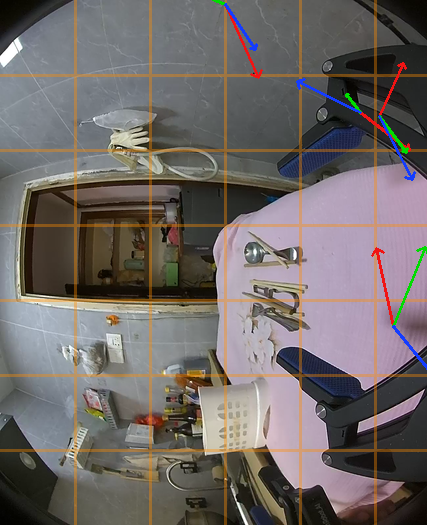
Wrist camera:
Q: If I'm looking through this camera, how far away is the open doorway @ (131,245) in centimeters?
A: About 221.7 cm.
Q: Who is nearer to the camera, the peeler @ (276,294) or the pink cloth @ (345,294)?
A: The pink cloth.
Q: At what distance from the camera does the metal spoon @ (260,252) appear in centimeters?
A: About 36.3 cm.
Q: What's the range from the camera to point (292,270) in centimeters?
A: About 27.6 cm.
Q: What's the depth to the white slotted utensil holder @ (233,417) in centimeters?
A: About 29.7 cm.
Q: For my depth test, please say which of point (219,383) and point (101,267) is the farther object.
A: Point (101,267).
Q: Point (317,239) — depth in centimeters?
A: About 22.1 cm.
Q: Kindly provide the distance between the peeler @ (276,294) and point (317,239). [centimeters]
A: About 13.1 cm.
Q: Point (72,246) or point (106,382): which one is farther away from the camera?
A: Point (72,246).
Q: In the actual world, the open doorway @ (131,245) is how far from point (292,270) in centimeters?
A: About 225.9 cm.
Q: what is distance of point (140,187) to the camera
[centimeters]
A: About 154.8 cm.
